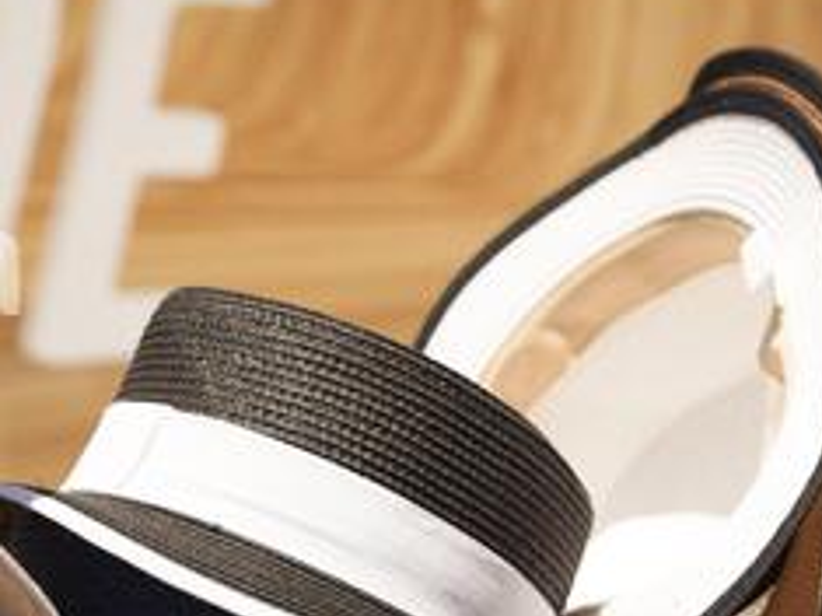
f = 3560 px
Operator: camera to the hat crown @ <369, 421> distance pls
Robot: 132 centimetres
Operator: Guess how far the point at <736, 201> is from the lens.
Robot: 146 centimetres
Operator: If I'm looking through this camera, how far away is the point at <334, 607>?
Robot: 129 centimetres
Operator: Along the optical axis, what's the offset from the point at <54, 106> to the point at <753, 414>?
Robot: -29 centimetres
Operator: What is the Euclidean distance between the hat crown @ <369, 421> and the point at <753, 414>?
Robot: 28 centimetres
